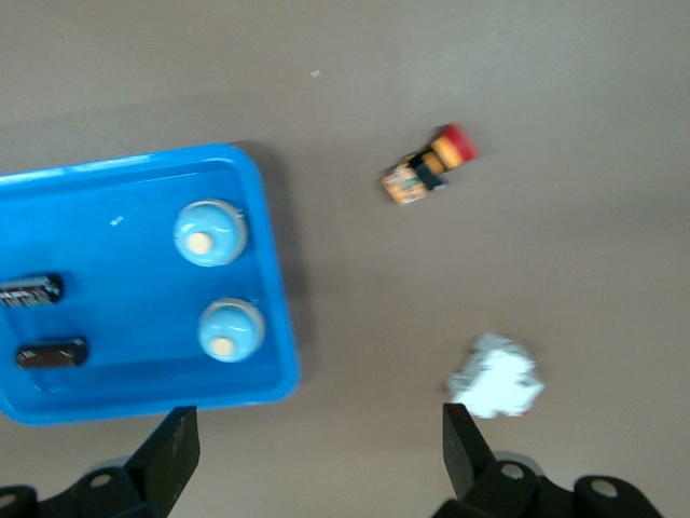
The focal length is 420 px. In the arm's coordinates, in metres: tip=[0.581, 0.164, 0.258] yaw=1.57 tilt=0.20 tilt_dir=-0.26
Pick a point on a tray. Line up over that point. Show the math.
Tray: at (141, 400)
Where the gripper would land: (347, 241)
Offset right in the image: about -0.228 m
Offset up in the image: about -0.175 m
Image right, in the arm's axes = (cos(yaw), sin(yaw)) = (cos(1.57), sin(1.57)) = (0.001, 1.000)
Image up, in the arm's axes = (-sin(yaw), cos(yaw)) = (-1.000, 0.001)
Move = offset right * image right + offset up * image up = -0.228 * (0.001, 1.000) + (-0.175) * (-1.000, 0.001) = (0.175, -0.228) m
Goal = tip + move = (0.581, 0.164) + (0.175, -0.228) = (0.756, -0.064) m
Length of the move = sqrt(0.175^2 + (-0.228)^2) = 0.287 m
Already lined up (within 0.02 m)? 0.287 >= 0.02, so no
